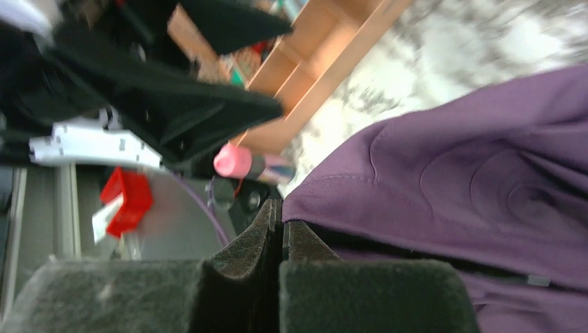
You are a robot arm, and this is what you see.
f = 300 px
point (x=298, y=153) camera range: 49 cm.
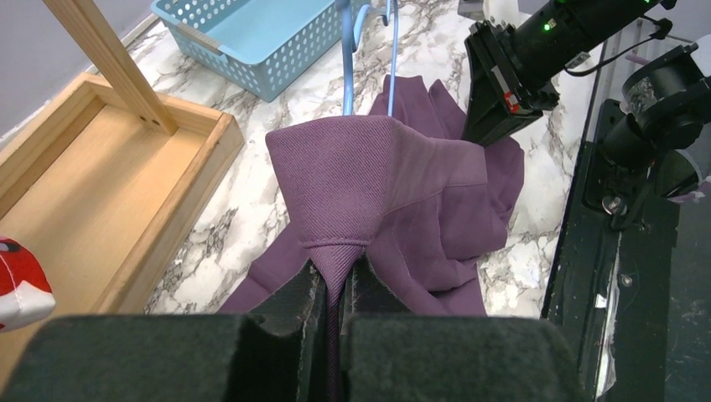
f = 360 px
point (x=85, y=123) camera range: 50 cm.
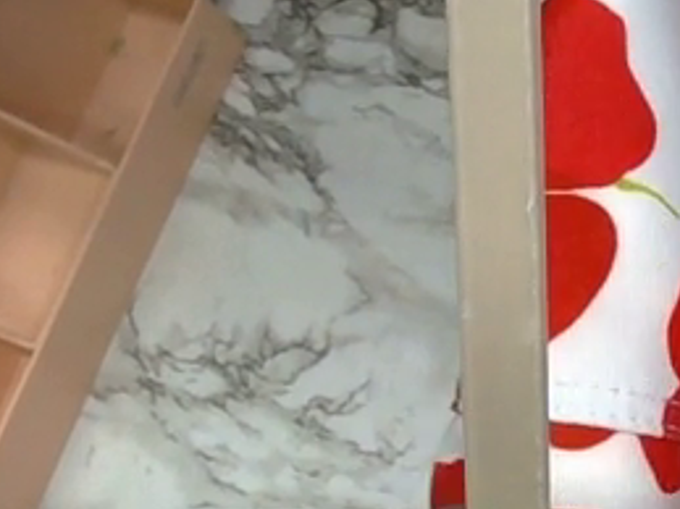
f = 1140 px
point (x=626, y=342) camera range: 16 cm.
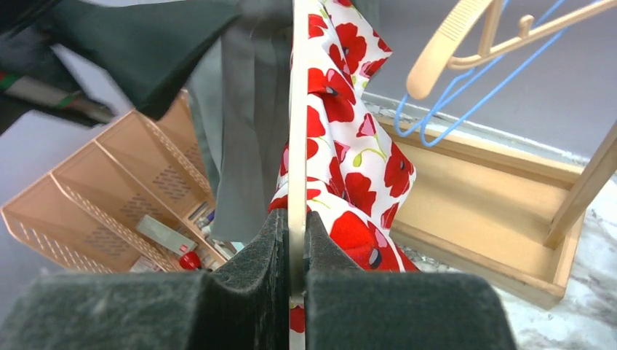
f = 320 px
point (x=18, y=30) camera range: 12 cm.
